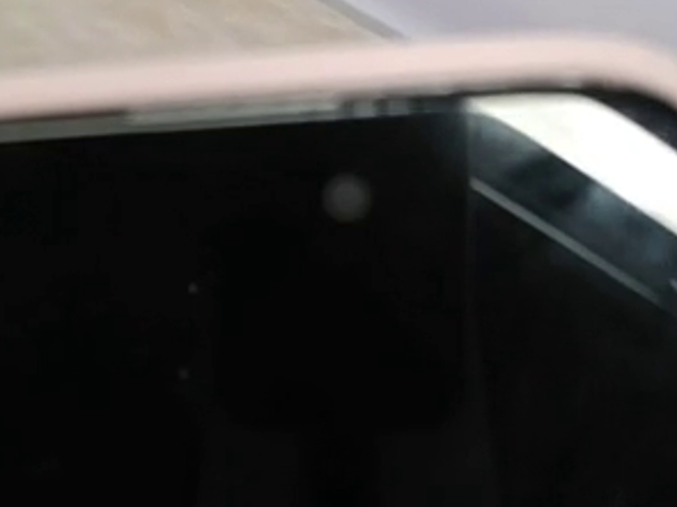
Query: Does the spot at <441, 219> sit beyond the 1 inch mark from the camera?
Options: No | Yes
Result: Yes
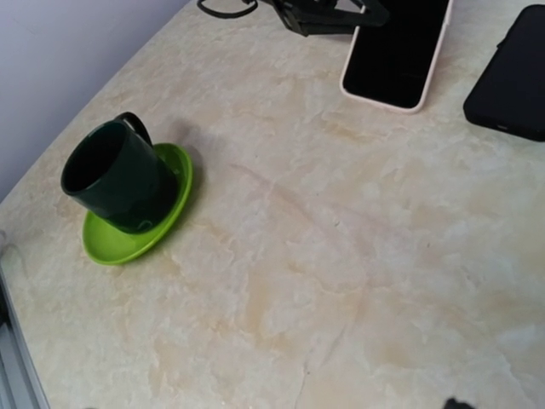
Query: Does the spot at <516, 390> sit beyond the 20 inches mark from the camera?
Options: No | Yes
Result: No
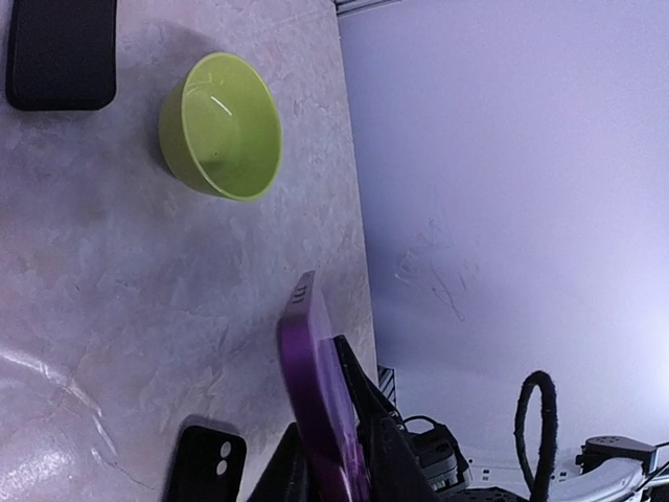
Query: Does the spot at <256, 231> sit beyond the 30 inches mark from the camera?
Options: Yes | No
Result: No
